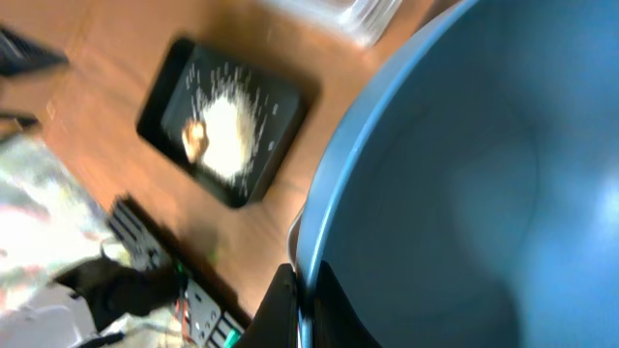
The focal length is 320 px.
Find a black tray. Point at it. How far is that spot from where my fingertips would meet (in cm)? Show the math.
Where the fingertips would meet: at (305, 287), depth ≈ 9.5 cm
Black tray: at (194, 61), depth ≈ 52.1 cm
Forward = object depth - fingertip depth = 52.1 - 9.5 = 42.6 cm
Right of the fingertips ≈ -18.6 cm
Down from the fingertips ≈ -22.0 cm
Total distance = √(forward² + right² + down²) = √(42.6² + (-18.6)² + (-22.0)²) = 51.4 cm
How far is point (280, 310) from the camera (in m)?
0.065
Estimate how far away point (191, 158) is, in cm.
48.6
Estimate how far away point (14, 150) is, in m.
0.770
